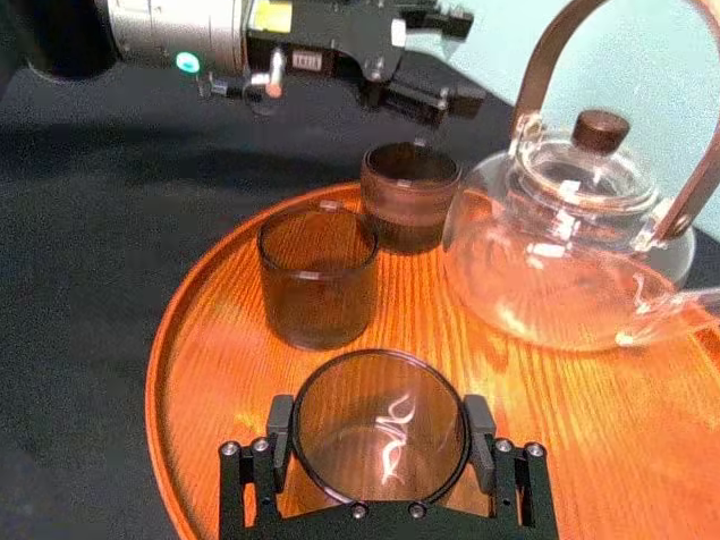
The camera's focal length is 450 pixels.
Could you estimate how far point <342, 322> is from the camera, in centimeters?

25.0 cm.

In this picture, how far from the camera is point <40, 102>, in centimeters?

50.7 cm.

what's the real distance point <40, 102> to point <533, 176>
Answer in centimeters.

54.6 cm.

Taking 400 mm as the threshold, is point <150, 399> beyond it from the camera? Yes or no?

No.

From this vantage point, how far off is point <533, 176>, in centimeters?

24.6 cm.

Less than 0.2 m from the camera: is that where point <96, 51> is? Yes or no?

No.

